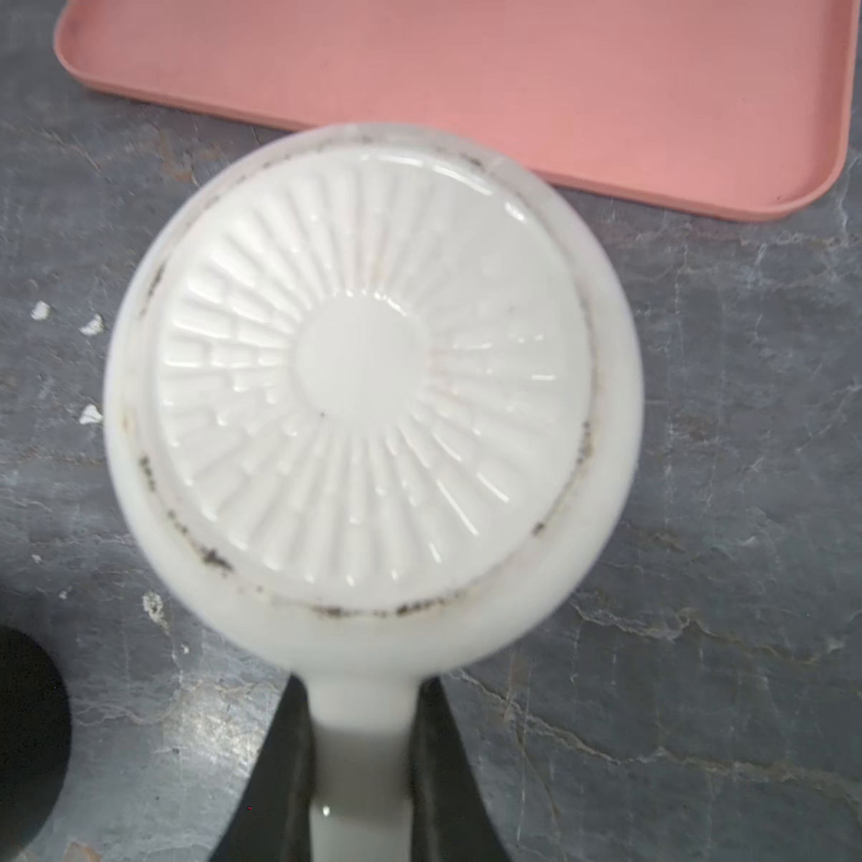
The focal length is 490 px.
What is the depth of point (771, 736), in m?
0.162
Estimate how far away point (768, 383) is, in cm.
19.1
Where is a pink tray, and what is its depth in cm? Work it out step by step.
Location: (672, 103)
Endpoints: (197, 110), (849, 110)
Apparent size = 849 − 197 = 652 px
Physical size ≈ 29.1 cm
Distance from the camera = focal length × physical size ÷ apparent size = 490 × 29.1 ÷ 652 = 21.9 cm
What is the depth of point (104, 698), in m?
0.187
